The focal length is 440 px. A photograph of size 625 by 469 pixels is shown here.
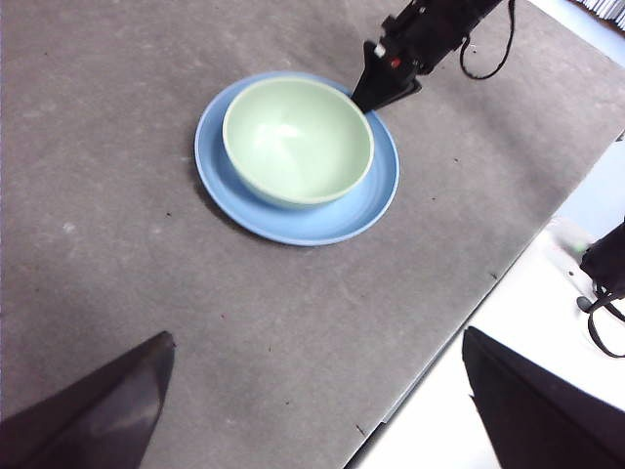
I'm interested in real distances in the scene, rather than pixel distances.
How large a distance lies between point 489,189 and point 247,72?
325mm

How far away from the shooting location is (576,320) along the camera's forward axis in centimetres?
46.0

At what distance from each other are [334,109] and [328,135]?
2.7 cm

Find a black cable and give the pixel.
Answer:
(512,30)

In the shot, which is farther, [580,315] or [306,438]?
[580,315]

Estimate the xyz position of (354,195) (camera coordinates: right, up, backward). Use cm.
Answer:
(3.6, 4.1, -46.3)

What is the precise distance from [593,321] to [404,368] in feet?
0.75

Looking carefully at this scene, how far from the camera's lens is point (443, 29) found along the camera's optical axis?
0.43 metres

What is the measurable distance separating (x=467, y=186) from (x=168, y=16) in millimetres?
425

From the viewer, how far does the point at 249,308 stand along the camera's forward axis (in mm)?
374

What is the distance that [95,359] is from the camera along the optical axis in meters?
0.32

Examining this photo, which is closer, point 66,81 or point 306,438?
point 306,438

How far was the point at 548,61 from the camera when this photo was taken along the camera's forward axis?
2.469ft

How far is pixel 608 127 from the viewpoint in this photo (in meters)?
0.69

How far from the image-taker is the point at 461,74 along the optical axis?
2.163 feet

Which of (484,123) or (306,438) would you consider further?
(484,123)

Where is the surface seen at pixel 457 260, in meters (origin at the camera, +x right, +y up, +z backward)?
(0.143, -0.026, -0.462)

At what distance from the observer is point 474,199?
1.708 ft
